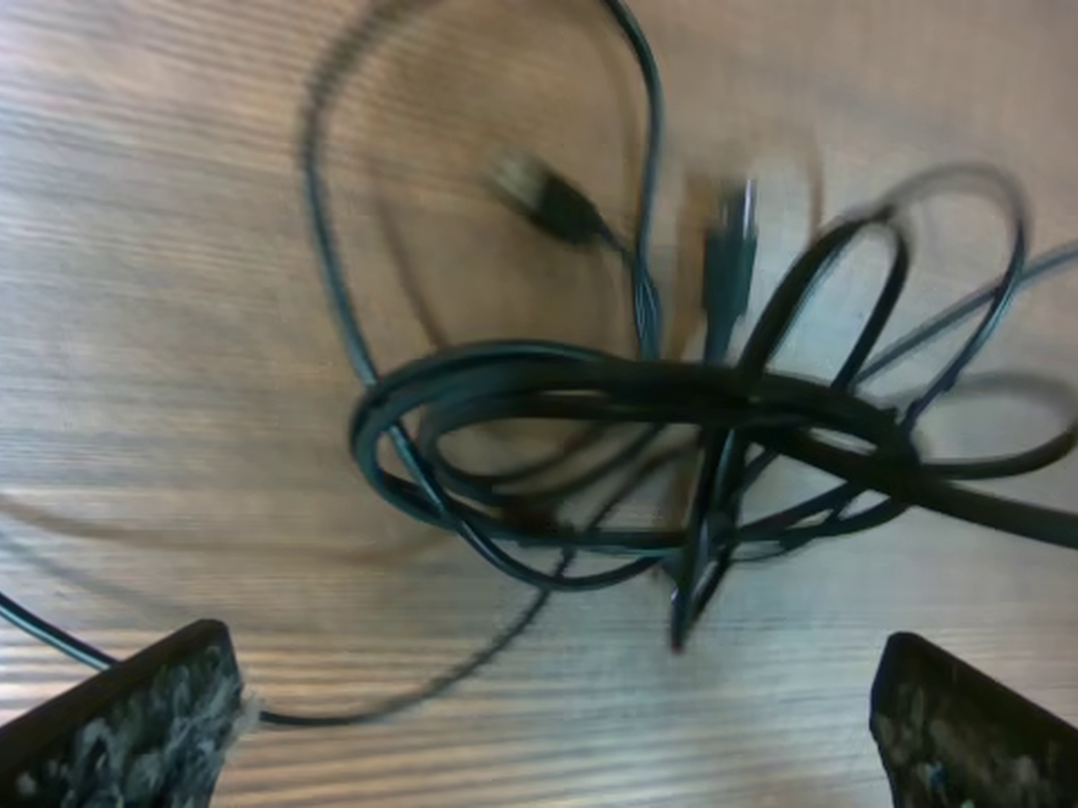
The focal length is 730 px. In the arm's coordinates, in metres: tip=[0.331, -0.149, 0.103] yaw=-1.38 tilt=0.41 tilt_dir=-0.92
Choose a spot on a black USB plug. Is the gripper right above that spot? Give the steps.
Black USB plug: at (546, 198)
Spot straight below the gripper: (409, 422)
Offset right in the picture: about 0.039 m
Offset up in the picture: about 0.059 m
Picture right, in the arm's axes = (cos(yaw), sin(yaw)) = (cos(-1.38), sin(-1.38)) = (0.190, -0.982)
Picture up, in the arm's axes = (-sin(yaw), cos(yaw)) = (0.982, 0.190)
Move = offset right * picture right + offset up * picture up = 0.039 * (0.190, -0.982) + 0.059 * (0.982, 0.190) = (0.065, -0.027) m
Goal = tip + move = (0.331, -0.149) + (0.065, -0.027) = (0.396, -0.176) m
Length of the move = sqrt(0.065^2 + (-0.027)^2) = 0.070 m
Lined up (within 0.02 m)? 0.070 >= 0.02, so no
